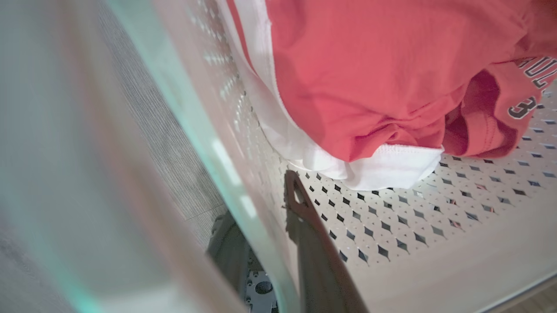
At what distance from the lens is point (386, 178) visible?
193 millimetres

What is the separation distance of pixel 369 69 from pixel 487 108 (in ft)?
0.41

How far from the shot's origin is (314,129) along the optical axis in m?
0.15

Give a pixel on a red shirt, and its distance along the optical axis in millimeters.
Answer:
[370,78], 142 millimeters

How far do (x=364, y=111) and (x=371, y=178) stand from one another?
69 mm

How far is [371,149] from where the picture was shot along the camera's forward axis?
0.569ft

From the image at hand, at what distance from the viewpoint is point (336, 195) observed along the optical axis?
0.22 m

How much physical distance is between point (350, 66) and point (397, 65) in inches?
1.27

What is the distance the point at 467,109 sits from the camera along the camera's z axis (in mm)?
184

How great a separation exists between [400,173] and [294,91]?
12.7cm

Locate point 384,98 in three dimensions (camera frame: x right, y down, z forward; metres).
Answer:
(0.075, -0.037, 0.149)

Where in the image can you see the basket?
[392, 226]

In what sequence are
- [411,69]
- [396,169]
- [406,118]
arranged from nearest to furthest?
[411,69], [406,118], [396,169]

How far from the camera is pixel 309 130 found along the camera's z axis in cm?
15.5

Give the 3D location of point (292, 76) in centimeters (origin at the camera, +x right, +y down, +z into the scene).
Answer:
(0.9, -4.6, 13.3)

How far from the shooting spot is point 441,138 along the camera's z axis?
7.32 inches

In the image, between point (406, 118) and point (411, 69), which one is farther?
point (406, 118)

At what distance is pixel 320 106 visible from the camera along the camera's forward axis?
147 mm

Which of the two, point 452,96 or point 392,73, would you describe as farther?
point 452,96
